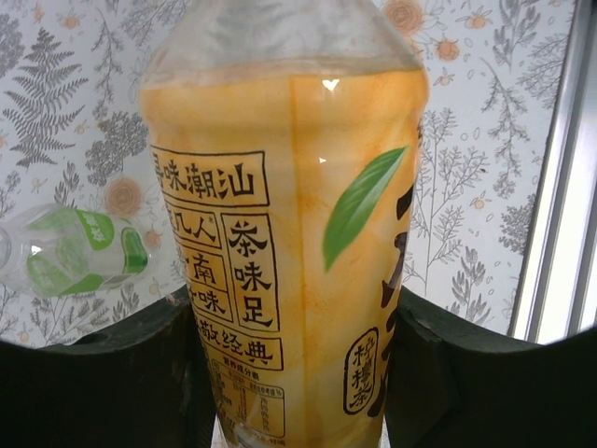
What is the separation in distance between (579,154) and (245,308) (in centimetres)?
35.6

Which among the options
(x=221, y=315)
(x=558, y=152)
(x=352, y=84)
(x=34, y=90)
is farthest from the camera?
(x=34, y=90)

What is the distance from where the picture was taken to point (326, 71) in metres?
0.062

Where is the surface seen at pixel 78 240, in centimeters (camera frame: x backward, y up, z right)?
(-26.1, -1.1, -15.6)

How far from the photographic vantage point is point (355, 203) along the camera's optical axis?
0.237ft

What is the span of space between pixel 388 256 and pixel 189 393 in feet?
0.199

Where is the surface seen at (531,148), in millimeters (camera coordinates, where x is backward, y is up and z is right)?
(-319, 67, 208)

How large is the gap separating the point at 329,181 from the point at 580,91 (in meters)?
0.366

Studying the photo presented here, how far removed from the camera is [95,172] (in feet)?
1.239

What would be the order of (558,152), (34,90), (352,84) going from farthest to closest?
(34,90) → (558,152) → (352,84)

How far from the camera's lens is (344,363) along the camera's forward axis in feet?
0.285

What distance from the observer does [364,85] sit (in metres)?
0.063

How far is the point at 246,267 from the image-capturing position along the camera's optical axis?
0.249ft

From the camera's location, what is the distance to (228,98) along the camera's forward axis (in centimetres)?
6.2

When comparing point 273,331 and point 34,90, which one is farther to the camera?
point 34,90

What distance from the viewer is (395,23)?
34.7 cm

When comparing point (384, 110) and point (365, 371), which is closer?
point (384, 110)

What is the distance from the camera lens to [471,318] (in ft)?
1.025

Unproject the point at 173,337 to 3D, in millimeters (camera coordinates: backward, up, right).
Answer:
(-86, -26, -28)

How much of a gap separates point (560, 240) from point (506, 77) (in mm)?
152

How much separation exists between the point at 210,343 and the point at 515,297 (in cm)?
30.4
